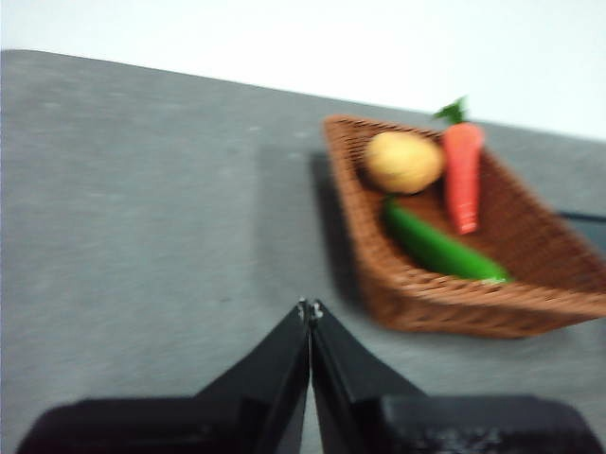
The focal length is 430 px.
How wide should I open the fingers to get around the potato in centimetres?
about 8.4 centimeters
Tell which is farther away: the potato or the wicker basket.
the potato
